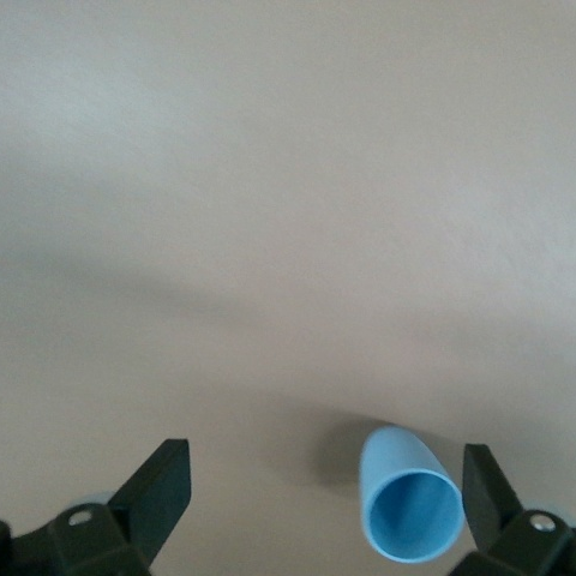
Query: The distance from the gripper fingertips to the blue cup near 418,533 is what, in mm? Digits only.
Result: 254
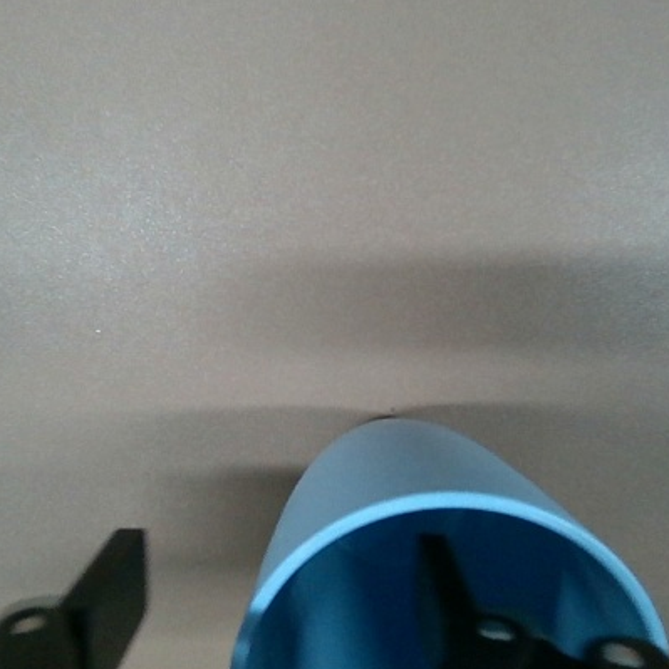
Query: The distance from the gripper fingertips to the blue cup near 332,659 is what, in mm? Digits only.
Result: 27
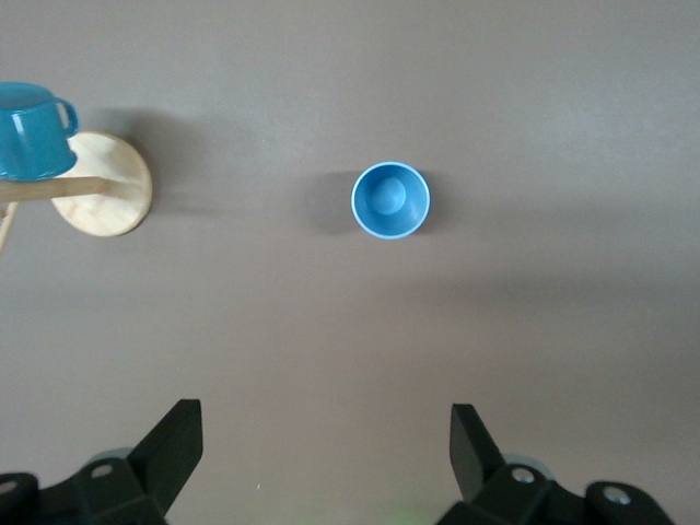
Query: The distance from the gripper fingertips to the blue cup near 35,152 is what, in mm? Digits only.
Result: 409
